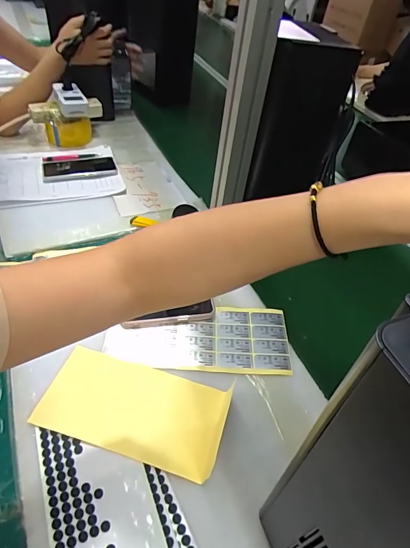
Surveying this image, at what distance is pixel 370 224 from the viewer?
0.214 metres

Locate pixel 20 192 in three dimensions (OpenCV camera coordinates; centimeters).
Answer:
(-39.1, -17.2, 78.2)

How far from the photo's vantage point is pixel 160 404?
1.590 feet

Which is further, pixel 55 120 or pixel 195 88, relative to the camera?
pixel 195 88

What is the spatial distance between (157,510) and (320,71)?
2.247ft

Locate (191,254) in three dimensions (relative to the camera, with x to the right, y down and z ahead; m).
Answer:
(-0.010, -0.014, 0.278)

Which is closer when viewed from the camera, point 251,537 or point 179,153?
point 251,537

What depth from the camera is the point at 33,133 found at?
999mm

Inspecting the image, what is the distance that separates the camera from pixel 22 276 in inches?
10.80

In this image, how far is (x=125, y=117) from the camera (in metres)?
1.120

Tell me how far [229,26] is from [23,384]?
2.550 metres

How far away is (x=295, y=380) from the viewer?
527 millimetres

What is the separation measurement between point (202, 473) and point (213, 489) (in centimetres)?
2.3

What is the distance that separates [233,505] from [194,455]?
0.223 ft

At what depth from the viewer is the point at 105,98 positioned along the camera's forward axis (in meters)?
1.014

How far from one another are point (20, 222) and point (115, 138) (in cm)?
40.1

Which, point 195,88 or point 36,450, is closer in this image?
point 36,450

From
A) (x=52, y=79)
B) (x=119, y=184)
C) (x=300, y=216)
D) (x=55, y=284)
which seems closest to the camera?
(x=300, y=216)

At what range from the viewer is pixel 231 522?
40.8 cm

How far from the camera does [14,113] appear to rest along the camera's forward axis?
92.8cm

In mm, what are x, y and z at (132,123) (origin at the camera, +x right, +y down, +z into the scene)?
(-215, -445, 1095)

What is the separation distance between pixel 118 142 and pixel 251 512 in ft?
2.980

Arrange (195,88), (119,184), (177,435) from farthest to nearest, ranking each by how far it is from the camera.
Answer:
(195,88) > (119,184) > (177,435)
